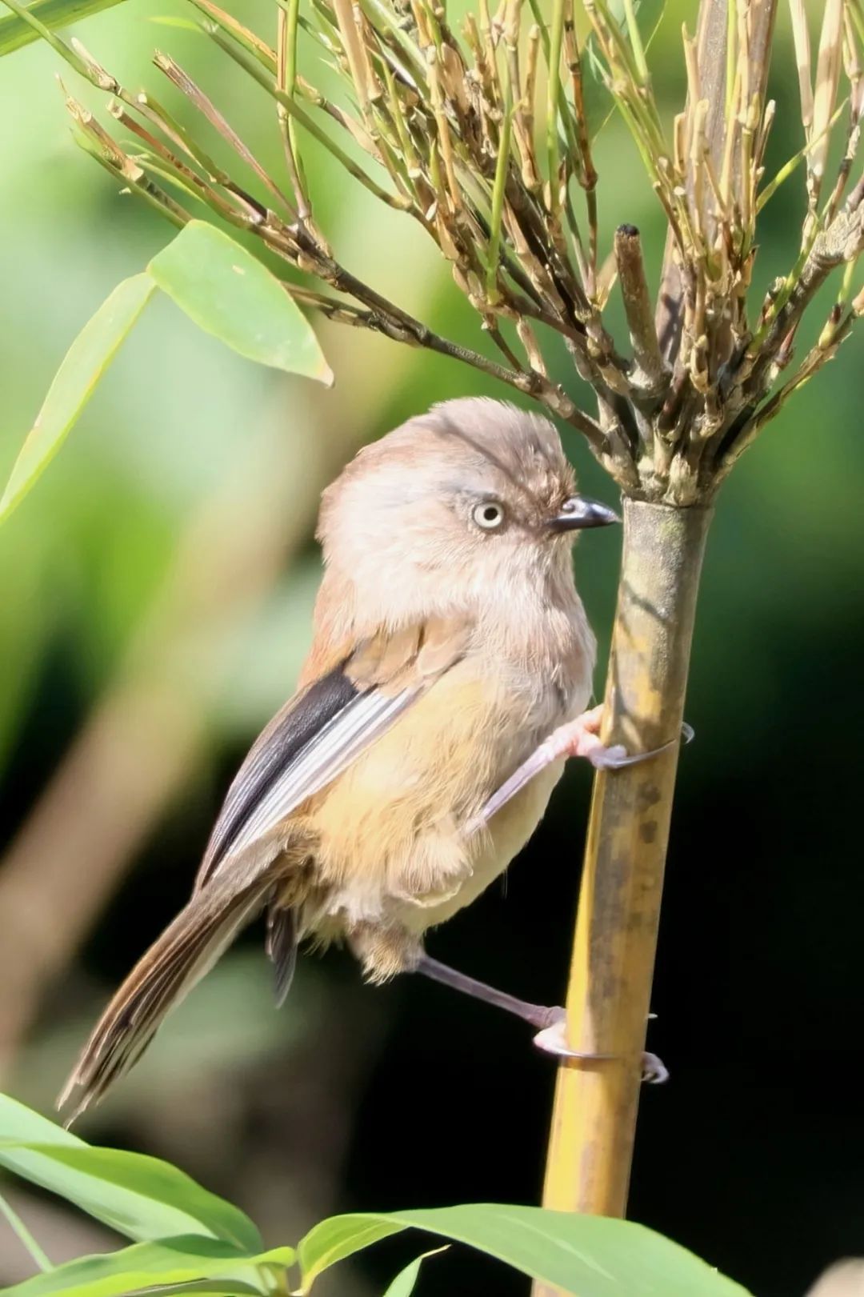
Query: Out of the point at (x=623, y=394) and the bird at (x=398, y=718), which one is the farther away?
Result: bird at (x=398, y=718)
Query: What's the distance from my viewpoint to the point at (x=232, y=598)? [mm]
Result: 334
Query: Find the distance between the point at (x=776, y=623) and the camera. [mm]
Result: 338
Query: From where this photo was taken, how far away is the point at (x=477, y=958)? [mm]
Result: 351
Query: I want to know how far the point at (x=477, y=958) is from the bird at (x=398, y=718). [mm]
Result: 85
